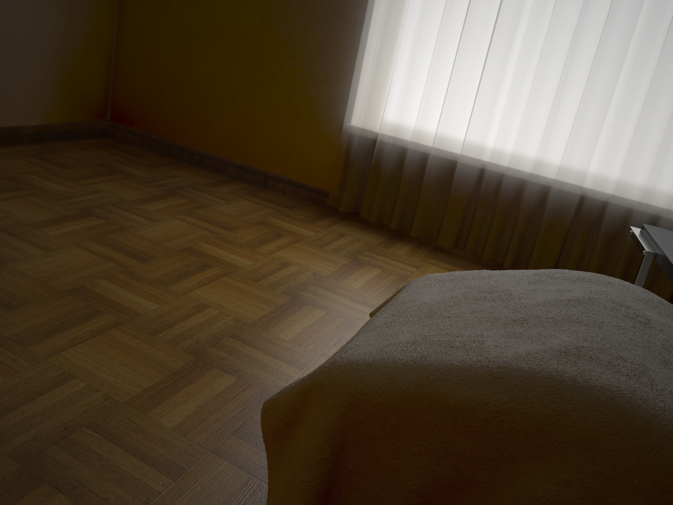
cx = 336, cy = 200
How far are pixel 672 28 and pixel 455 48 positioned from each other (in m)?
0.86

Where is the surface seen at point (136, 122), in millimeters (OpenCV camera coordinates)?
(-1262, -489, 3660)

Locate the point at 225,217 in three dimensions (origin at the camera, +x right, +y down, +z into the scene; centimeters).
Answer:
(-52, 8, 272)

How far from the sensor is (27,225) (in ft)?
7.26

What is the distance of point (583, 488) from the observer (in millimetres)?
817

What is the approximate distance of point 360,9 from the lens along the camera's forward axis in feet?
9.47

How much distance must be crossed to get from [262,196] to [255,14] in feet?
3.24

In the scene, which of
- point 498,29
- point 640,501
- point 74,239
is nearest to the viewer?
point 640,501

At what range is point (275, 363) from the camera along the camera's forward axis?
1.64 m

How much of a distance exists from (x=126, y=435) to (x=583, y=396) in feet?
3.11

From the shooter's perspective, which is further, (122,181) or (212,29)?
(212,29)

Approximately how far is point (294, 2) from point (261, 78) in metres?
0.44

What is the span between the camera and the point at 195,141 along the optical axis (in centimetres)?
348

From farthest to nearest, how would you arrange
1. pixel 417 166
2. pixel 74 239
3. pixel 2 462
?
pixel 417 166, pixel 74 239, pixel 2 462

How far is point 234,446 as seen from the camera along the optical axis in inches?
51.1

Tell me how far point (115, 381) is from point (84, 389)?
74mm

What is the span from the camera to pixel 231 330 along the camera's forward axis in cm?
176

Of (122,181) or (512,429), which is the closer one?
(512,429)

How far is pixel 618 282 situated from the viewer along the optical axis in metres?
1.28

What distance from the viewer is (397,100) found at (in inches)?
109

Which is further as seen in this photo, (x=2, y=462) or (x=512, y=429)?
(x=2, y=462)

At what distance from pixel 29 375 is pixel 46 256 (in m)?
0.70

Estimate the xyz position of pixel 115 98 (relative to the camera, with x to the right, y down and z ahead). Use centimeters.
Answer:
(-141, -65, 370)
